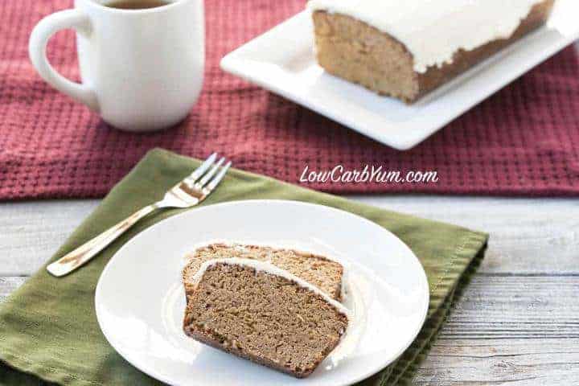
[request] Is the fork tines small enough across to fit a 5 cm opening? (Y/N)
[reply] Y
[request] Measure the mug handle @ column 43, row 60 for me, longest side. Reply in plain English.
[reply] Lengthwise, the mug handle @ column 43, row 60 comes in at around 7.6 cm.
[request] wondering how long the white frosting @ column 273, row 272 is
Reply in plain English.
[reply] Measured end to end, the white frosting @ column 273, row 272 is approximately 9.1 cm.
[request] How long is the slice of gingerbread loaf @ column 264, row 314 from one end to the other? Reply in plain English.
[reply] The actual length of the slice of gingerbread loaf @ column 264, row 314 is close to 9.0 cm.
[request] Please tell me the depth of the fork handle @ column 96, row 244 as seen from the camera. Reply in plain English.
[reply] The range from the camera to the fork handle @ column 96, row 244 is 86.8 cm.
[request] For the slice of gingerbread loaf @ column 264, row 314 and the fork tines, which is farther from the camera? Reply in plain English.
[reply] Measured from the camera, the farther of the slice of gingerbread loaf @ column 264, row 314 and the fork tines is the fork tines.
